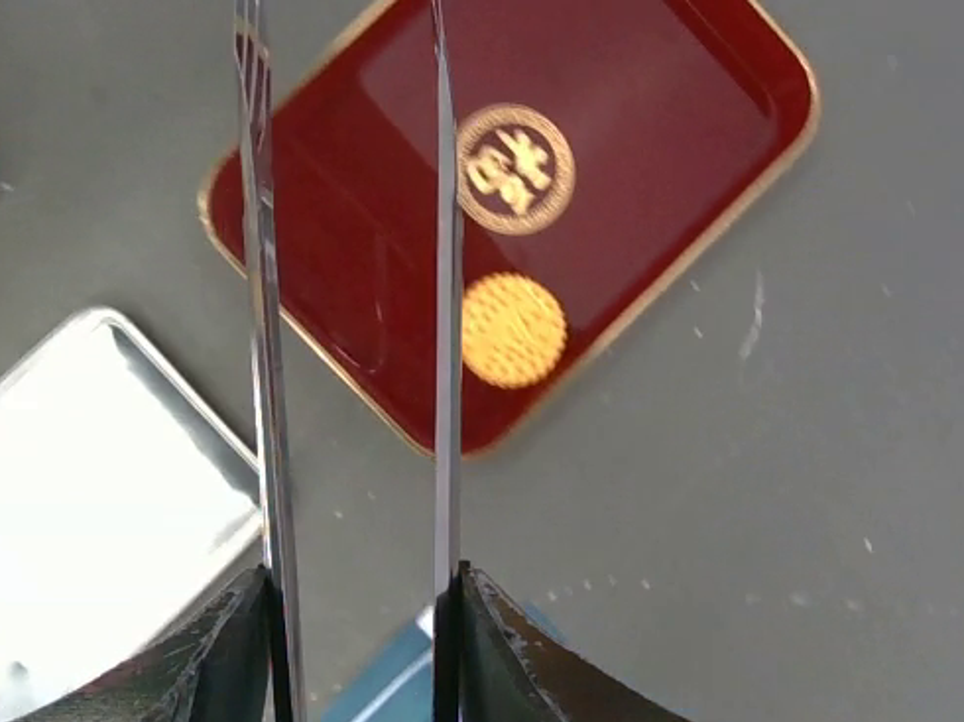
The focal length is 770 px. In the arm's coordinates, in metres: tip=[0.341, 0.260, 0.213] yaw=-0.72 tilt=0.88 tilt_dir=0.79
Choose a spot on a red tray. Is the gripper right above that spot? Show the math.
Red tray: pixel (662, 109)
Where the gripper would land: (335, 525)
Error right in the picture ≈ 0.144 m
Error up in the picture ≈ 0.189 m
Picture right, in the arm's axes = (cos(yaw), sin(yaw)) = (cos(-0.72), sin(-0.72)) = (0.752, -0.659)
Picture up, in the arm's axes = (-sin(yaw), cos(yaw)) = (0.659, 0.752)
Move = error right · picture right + error up · picture up = 0.144 · (0.752, -0.659) + 0.189 · (0.659, 0.752) = (0.233, 0.047) m
New position = tip + move = (0.341, 0.260) + (0.233, 0.047) = (0.574, 0.307) m
Distance to move = √(0.233² + 0.047²) = 0.238 m
Lined up (within 0.02 m)? 0.238 ≥ 0.02, so no
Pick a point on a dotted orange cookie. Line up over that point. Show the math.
Dotted orange cookie: pixel (512, 319)
Where the gripper would land: (335, 525)
Error right in the picture ≈ 0.075 m
Error up in the picture ≈ 0.091 m
Picture right, in the arm's axes = (cos(yaw), sin(yaw)) = (cos(-0.72), sin(-0.72)) = (0.752, -0.659)
Picture up, in the arm's axes = (-sin(yaw), cos(yaw)) = (0.659, 0.752)
Move = error right · picture right + error up · picture up = 0.075 · (0.752, -0.659) + 0.091 · (0.659, 0.752) = (0.116, 0.019) m
New position = tip + move = (0.341, 0.260) + (0.116, 0.019) = (0.457, 0.279) m
Distance to move = √(0.116² + 0.019²) = 0.118 m
Lined up to begin with (within 0.02 m)? 0.118 ≥ 0.02, so no
